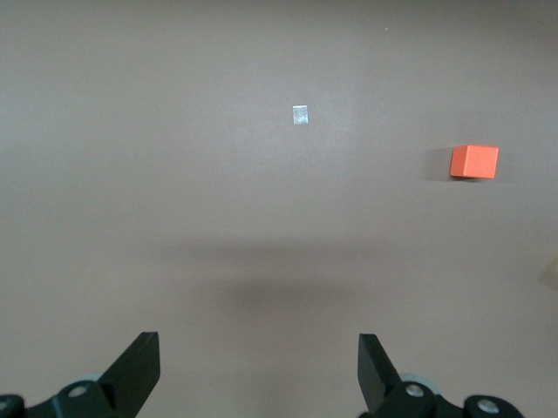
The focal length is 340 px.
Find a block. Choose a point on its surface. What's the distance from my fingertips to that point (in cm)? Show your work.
Where the fingertips would meet: at (260, 340), depth ≈ 16.4 cm
Block: at (473, 161), depth ≈ 52.6 cm
Ahead = object depth - fingertip depth = 52.6 - 16.4 = 36.2 cm
Right of the fingertips ≈ 31.2 cm
Down from the fingertips ≈ -14.3 cm
Total distance = sqrt(ahead^2 + right^2 + down^2) = sqrt(36.2^2 + 31.2^2 + (-14.3)^2) = 49.9 cm
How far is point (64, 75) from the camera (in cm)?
56.8
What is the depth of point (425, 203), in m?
0.581
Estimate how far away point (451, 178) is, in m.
0.575
